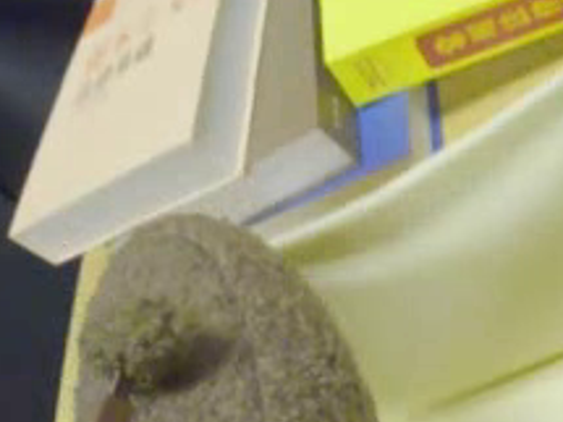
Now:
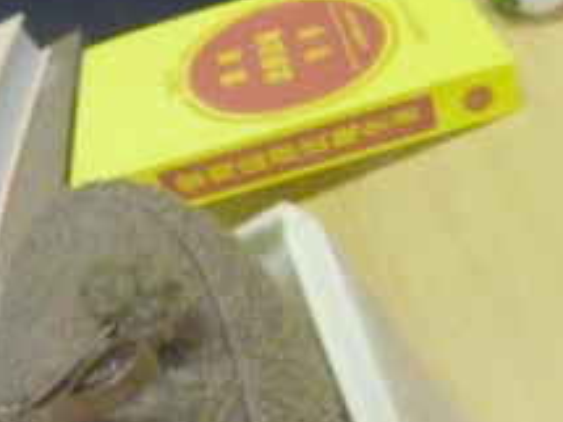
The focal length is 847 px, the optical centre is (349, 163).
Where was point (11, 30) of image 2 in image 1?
out of view
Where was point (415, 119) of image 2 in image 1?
out of view
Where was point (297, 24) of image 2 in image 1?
out of view
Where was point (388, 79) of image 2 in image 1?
out of view
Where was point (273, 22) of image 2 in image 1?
out of view
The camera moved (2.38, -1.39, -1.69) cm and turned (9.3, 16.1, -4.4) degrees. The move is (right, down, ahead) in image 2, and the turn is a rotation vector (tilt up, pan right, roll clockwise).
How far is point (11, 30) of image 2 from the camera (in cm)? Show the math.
Same point in image 1: out of view, so can't triangulate
Estimated depth ~ 59.7 cm
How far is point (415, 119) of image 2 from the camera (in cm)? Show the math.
Same point in image 1: out of view, so can't triangulate
Estimated depth ~ 47.7 cm
